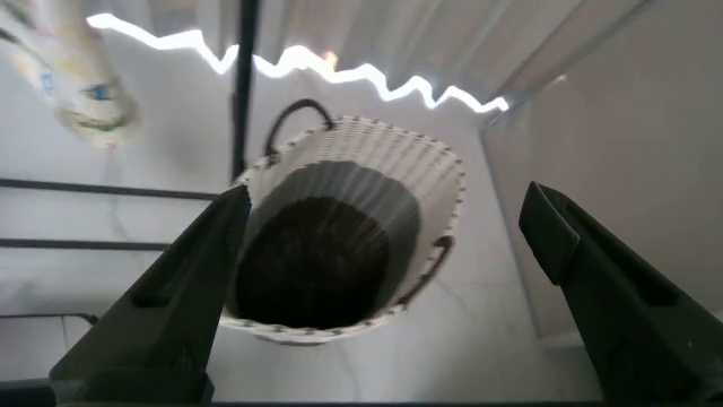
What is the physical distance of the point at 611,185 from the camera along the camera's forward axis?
1.024 metres

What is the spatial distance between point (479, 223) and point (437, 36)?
640mm

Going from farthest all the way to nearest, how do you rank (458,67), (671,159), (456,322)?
(458,67) > (456,322) > (671,159)

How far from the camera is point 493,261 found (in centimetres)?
123.7

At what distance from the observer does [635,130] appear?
0.989m

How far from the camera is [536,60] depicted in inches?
49.44

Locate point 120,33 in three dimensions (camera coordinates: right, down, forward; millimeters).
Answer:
(-714, -505, 1076)

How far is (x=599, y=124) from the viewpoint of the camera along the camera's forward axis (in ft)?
3.547

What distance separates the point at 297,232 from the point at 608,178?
2.914ft

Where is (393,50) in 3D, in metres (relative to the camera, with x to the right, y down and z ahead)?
(0.113, -0.519, 1.240)

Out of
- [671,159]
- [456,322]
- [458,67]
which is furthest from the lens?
[458,67]

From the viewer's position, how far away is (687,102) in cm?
89.3

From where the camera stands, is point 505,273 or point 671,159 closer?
point 671,159

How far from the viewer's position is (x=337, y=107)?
126.0 cm

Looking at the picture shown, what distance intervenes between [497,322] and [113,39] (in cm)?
144.9

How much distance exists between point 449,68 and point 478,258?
675 millimetres

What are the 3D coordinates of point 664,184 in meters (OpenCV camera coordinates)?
(0.760, -0.046, 0.906)

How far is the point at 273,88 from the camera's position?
1.201 m

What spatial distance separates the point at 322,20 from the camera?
1.141 meters

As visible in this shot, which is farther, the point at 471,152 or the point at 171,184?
the point at 471,152

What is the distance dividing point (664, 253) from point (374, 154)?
75.7 cm

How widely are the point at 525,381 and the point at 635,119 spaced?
825 mm
